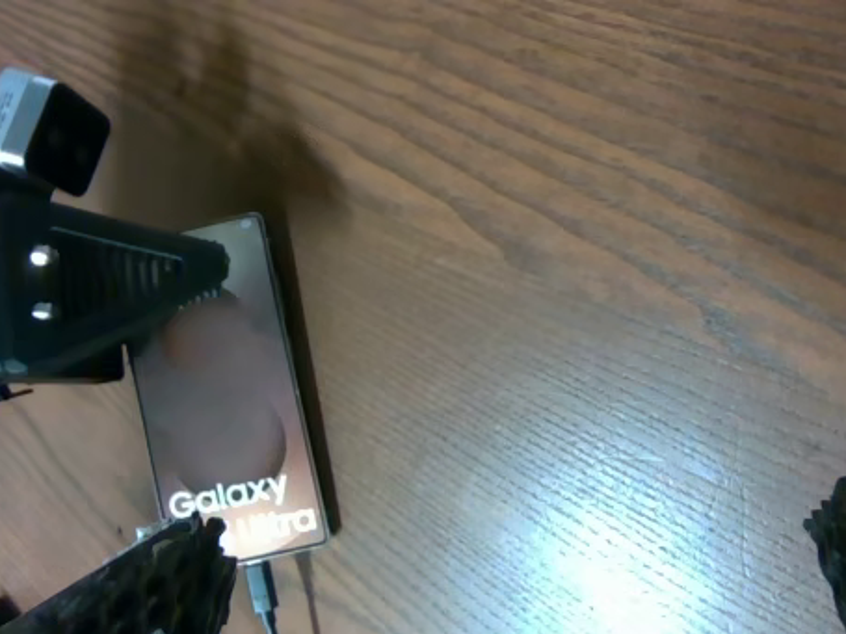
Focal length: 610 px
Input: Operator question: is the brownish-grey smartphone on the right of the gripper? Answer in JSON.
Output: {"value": false}
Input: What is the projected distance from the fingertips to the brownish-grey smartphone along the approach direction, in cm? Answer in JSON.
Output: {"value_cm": 18.0}
